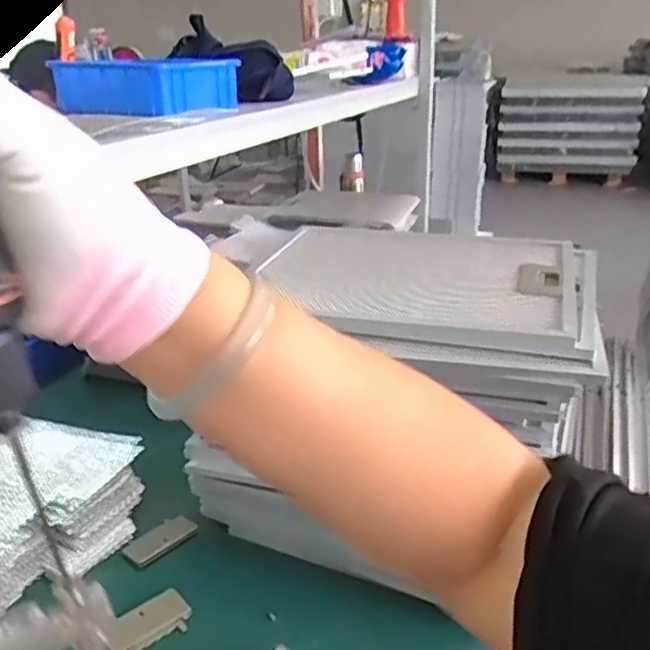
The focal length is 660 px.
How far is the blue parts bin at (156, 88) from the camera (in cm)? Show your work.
Endpoints: (55, 88), (237, 88)
Actual span ≈ 27.3 cm
Apparent span = 237 − 55 = 182 px
Depth = focal length × actual span ÷ apparent span = 660 × 27.3 ÷ 182 = 99.0 cm
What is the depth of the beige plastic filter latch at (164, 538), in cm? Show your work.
Endpoints: (128, 560), (191, 520)
Actual span ≈ 9.1 cm
Apparent span = √((191 − 128)² + (560 − 520)²) = 75 px
Depth = focal length × actual span ÷ apparent span = 660 × 9.1 ÷ 75 = 80.1 cm
